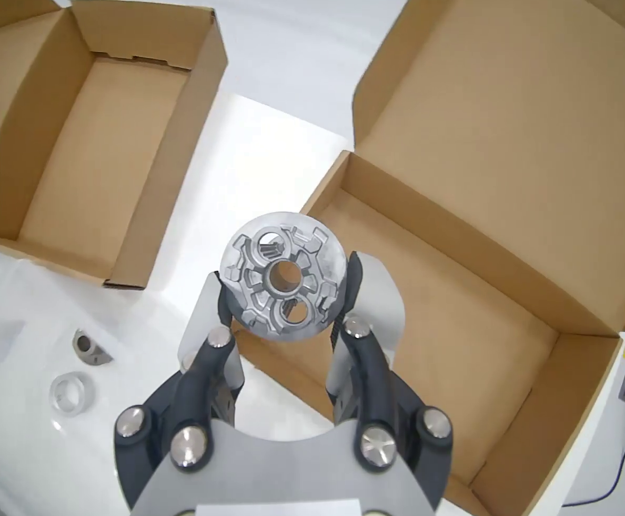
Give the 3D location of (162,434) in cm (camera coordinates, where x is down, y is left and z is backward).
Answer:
(4.7, 4.0, -6.4)

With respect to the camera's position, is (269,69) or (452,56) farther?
(269,69)

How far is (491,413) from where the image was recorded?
27.7cm

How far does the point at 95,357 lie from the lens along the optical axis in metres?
0.27

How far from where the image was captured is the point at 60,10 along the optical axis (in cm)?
25.5

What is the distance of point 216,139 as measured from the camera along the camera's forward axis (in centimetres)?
32.1

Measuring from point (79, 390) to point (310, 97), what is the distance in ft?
3.45

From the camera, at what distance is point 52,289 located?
0.942 feet

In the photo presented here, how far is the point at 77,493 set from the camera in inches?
10.25

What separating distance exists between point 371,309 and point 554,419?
29.0cm

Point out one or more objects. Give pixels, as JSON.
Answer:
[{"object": "round grey metal disc", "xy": [283, 275]}]

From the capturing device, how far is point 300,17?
961 mm

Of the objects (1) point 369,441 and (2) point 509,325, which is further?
(2) point 509,325

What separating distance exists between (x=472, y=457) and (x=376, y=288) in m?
0.30

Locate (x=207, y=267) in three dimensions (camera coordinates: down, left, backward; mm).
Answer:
(14, 128, -301)

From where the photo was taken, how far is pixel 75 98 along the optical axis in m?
0.31

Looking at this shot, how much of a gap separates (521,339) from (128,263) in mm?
441

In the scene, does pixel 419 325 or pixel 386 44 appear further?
pixel 419 325
